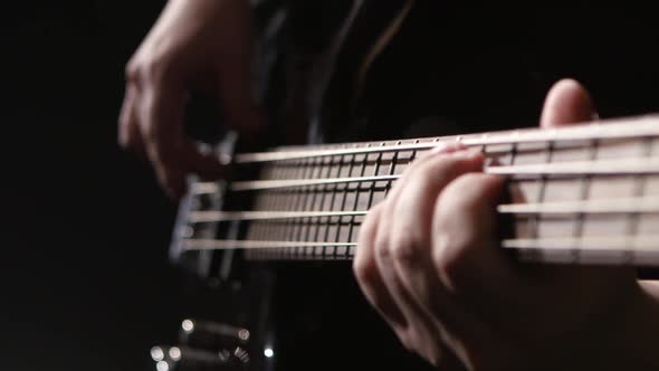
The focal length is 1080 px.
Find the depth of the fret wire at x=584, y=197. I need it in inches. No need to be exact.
16 inches
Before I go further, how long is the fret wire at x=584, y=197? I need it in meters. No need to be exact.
0.05 meters
